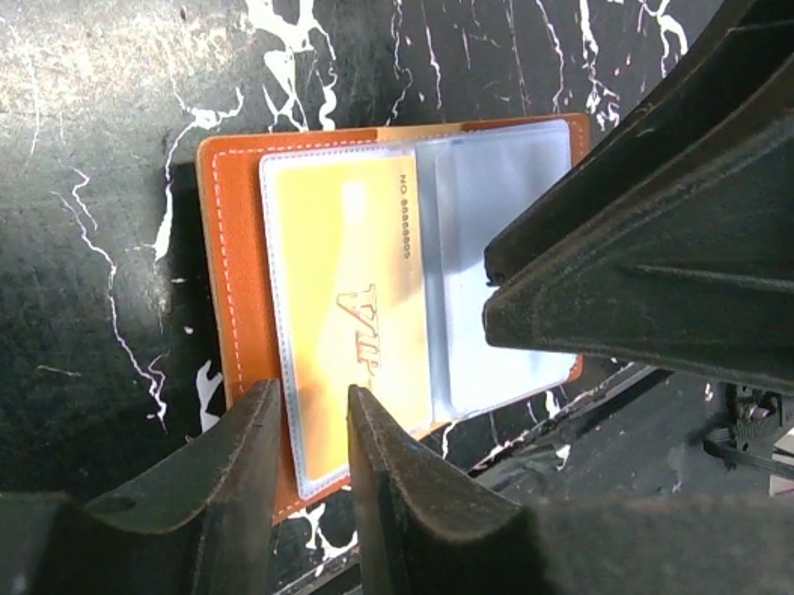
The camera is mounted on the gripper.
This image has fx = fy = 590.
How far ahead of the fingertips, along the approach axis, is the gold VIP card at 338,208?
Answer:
0.045 m
